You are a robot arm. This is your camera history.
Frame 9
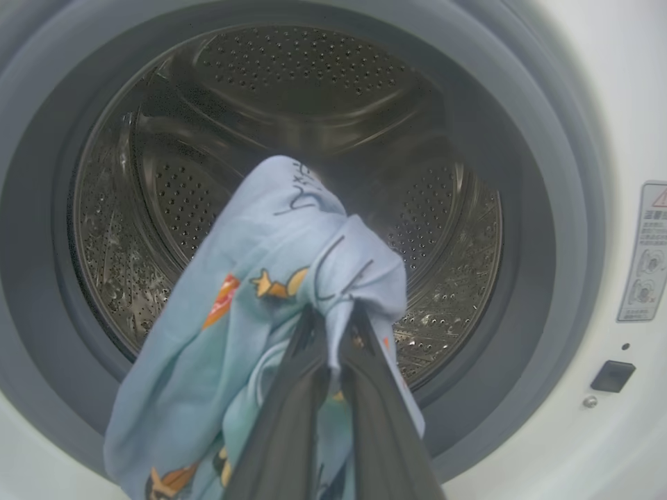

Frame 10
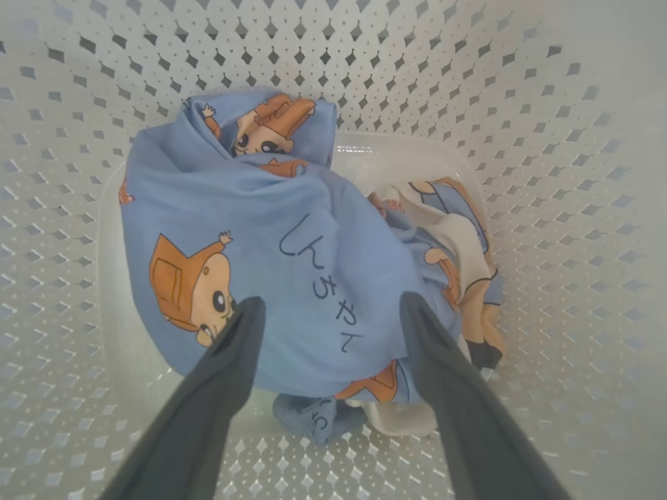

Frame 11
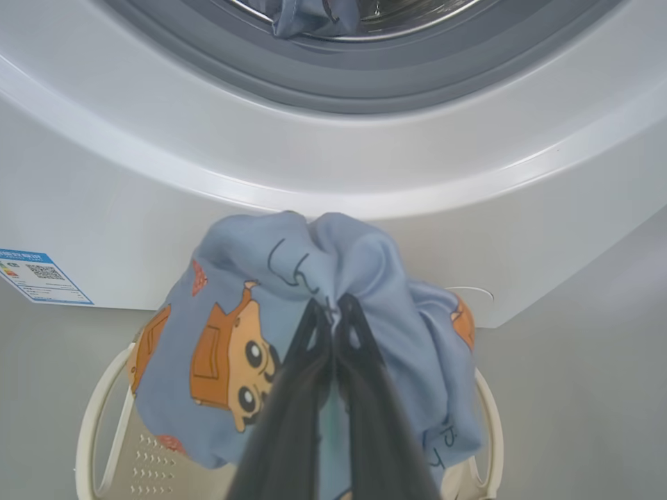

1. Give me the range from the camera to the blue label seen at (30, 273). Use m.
0.321
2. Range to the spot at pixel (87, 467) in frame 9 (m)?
0.181
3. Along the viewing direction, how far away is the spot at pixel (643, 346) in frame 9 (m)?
0.165
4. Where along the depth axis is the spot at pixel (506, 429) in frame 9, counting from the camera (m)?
0.193
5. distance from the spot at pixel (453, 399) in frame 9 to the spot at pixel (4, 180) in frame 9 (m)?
0.282
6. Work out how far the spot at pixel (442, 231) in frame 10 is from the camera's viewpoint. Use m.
0.190
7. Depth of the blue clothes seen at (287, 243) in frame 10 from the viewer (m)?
0.131
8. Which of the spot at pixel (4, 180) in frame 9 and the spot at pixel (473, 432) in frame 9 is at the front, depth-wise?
spot at pixel (4, 180) in frame 9
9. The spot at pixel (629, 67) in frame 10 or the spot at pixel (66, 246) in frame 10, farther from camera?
spot at pixel (66, 246) in frame 10
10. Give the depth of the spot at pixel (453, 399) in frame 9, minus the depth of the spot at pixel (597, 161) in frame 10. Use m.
0.102
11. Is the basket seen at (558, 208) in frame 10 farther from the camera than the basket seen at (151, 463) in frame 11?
No
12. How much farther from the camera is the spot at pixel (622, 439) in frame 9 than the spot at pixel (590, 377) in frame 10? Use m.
0.039
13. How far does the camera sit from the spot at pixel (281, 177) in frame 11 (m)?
0.252
